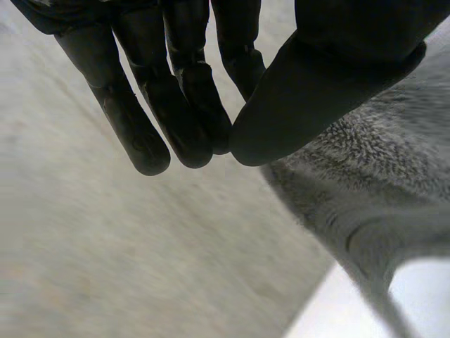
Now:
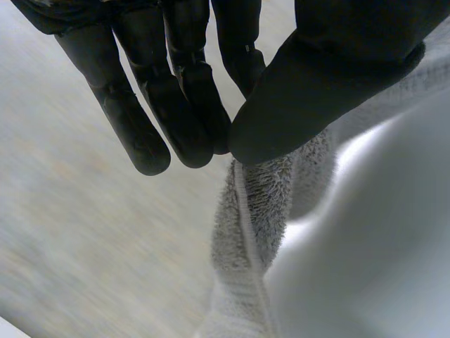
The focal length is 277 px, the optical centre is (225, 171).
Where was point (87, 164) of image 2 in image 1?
[67, 279]
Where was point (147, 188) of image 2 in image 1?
[122, 308]
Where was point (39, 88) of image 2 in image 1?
[37, 201]
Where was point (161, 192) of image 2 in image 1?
[135, 314]
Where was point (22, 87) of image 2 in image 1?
[22, 200]
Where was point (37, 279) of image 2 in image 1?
out of view
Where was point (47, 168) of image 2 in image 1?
[25, 282]
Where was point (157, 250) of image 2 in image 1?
out of view
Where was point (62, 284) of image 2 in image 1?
out of view
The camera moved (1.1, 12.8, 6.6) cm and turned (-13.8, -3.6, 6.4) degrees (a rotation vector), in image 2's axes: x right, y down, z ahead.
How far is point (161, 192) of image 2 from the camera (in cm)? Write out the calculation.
In image 1: (135, 314)
Lens distortion: small
Without the rotation = (135, 314) rotated by (13.8, 3.6, -6.4) degrees = (172, 243)
Parallax in y = 243 - 192 = 51 px
Pixels from centre = 243 - 171 = 72 px
Depth = (focal length × move down - pixels from centre × move ahead) / parallax = (277 × 12.8 - 72 × 6.6) / 51 = (3545.6 - 475.2) / 51 = 3070.4 / 51 = 60.2 cm
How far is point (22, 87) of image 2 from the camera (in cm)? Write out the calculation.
In image 1: (22, 200)
Lens distortion: small
Without the rotation = (22, 200) rotated by (13.8, 3.6, -6.4) degrees = (49, 154)
Parallax in y = 154 - 87 = 67 px
Pixels from centre = 154 - 171 = -17 px
Depth = (focal length × move down - pixels from centre × move ahead) / parallax = (277 × 12.8 - (-17) × 6.6) / 67 = (3545.6 - (-112.2)) / 67 = 3657.8 / 67 = 54.6 cm
